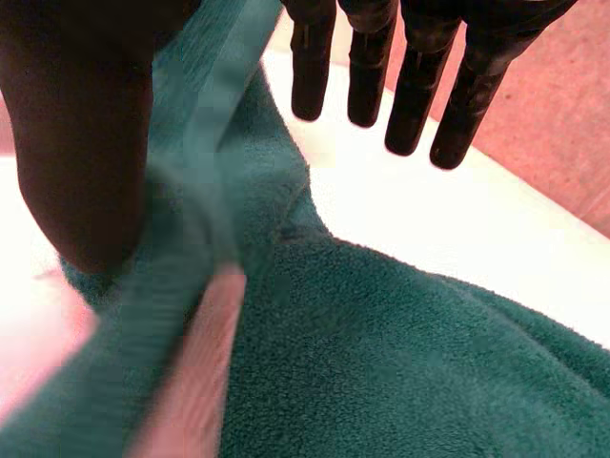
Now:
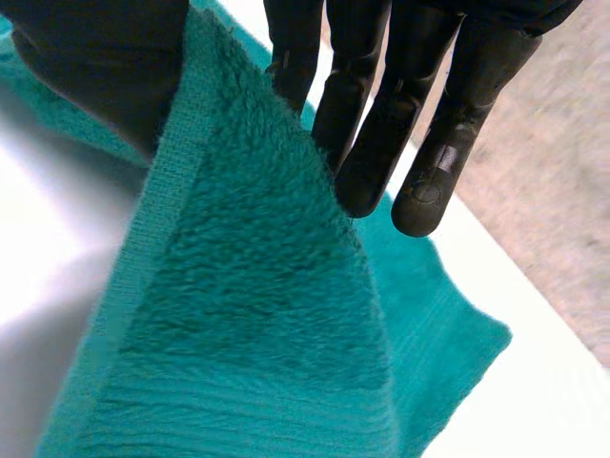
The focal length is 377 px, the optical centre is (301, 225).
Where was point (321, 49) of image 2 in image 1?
[508, 177]
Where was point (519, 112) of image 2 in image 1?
out of view
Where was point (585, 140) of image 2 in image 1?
out of view
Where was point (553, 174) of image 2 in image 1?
out of view
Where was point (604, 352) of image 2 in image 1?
out of view
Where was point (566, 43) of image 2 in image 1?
out of view
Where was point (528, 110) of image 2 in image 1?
out of view
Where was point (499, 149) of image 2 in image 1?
out of view
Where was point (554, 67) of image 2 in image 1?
out of view
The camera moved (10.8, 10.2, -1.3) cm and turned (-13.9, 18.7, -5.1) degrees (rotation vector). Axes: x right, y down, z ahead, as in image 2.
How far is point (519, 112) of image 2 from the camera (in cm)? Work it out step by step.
Match in image 1: out of view, so can't triangulate
Depth ≈ 56.2 cm
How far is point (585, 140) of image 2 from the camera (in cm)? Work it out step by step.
Match in image 1: out of view, so can't triangulate
Depth ≈ 52.7 cm
